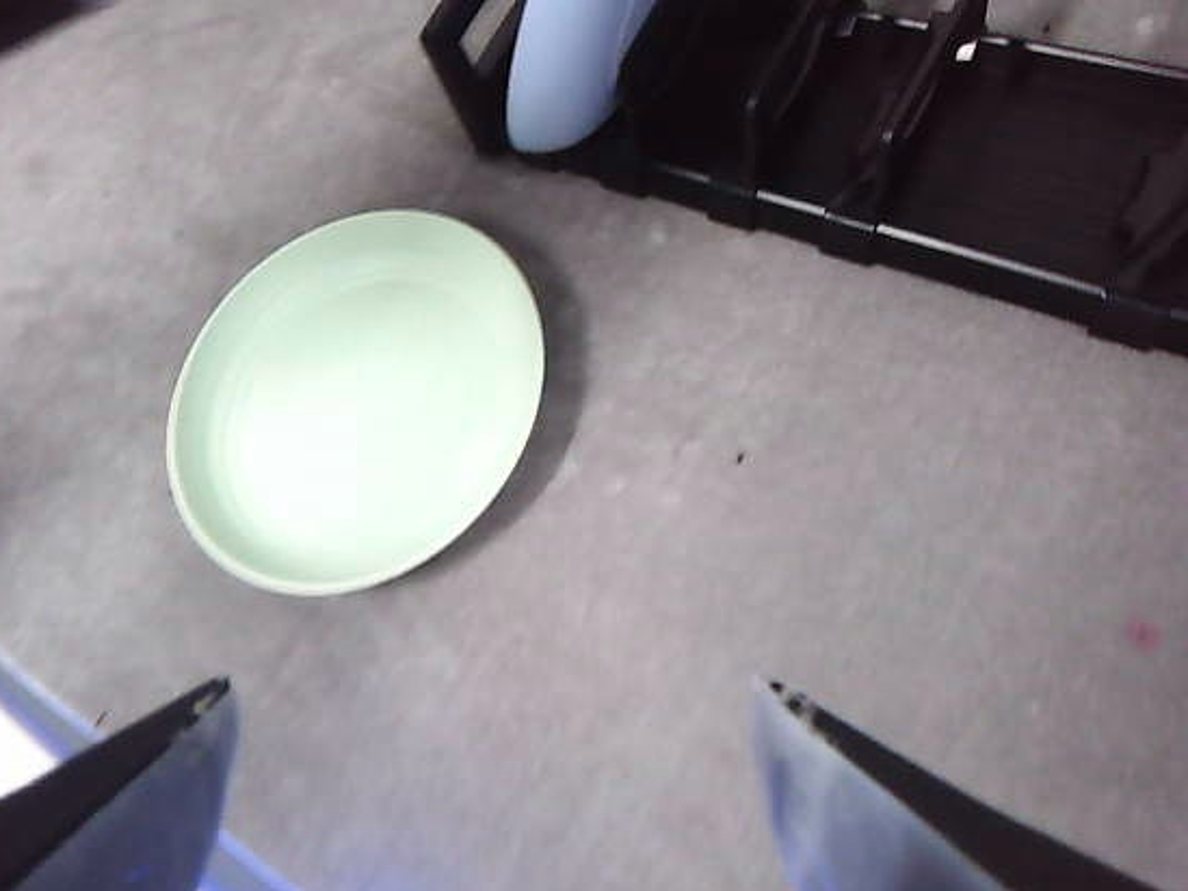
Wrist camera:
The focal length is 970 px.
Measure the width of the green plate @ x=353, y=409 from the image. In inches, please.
7.9
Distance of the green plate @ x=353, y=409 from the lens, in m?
0.492
